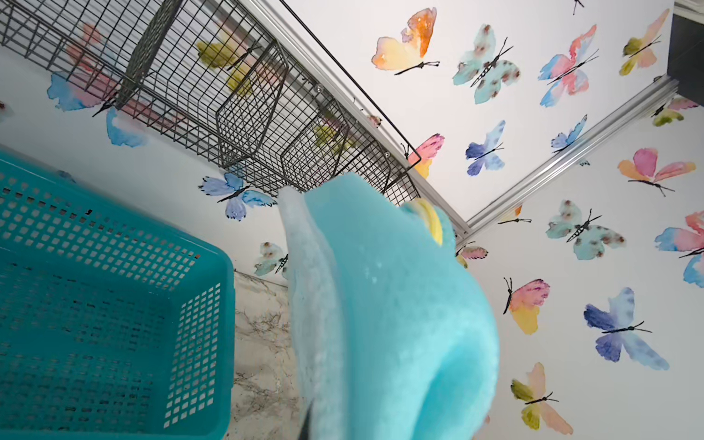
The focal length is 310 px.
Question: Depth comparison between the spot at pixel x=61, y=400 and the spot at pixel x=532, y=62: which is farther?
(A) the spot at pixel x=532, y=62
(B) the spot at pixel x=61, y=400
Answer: (A)

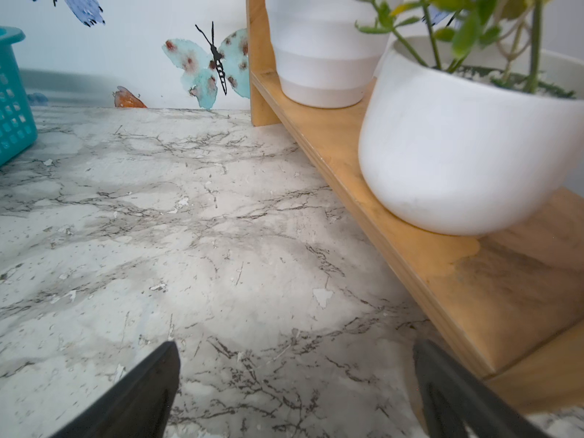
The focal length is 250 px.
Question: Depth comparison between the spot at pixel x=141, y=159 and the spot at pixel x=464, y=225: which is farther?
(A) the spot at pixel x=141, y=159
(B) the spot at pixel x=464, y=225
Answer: (A)

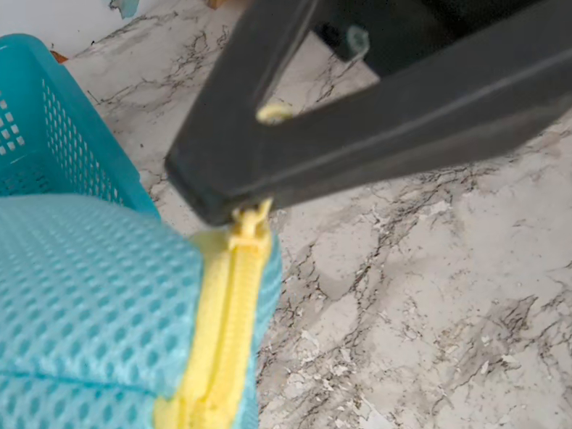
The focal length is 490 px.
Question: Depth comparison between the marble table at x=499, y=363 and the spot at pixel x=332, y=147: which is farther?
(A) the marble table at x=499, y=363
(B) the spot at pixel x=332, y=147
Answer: (A)

